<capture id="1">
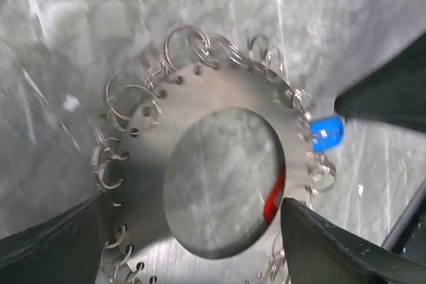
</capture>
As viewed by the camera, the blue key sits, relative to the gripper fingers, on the right.
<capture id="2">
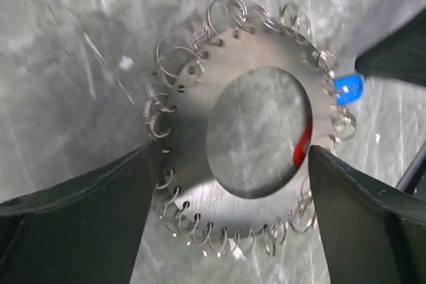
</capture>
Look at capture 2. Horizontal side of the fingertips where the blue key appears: right
